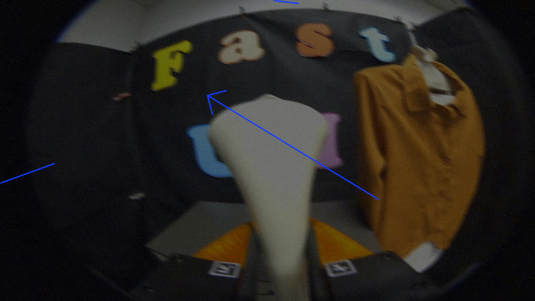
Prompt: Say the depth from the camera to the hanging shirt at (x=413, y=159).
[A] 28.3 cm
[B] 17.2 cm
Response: [A]

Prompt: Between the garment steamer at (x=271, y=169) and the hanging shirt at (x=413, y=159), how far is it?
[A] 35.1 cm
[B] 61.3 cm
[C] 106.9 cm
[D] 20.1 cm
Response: [A]

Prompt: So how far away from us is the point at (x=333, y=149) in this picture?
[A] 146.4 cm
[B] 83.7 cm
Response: [B]

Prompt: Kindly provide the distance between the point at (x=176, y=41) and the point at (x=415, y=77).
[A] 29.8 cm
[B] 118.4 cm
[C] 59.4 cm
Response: [B]

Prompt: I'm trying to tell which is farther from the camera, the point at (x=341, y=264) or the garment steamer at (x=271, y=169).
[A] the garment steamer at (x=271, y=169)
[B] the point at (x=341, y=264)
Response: [A]

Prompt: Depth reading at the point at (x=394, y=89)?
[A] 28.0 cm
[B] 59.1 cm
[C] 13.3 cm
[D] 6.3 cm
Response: [A]

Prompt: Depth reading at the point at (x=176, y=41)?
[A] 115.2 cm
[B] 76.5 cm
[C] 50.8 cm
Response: [B]

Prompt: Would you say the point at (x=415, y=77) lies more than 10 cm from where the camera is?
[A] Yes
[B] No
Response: [A]

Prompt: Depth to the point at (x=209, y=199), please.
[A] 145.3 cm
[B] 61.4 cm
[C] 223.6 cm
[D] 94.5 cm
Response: [D]

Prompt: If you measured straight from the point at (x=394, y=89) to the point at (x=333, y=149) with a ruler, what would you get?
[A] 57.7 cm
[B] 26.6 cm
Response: [A]

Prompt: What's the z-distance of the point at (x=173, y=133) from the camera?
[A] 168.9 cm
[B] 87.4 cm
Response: [B]

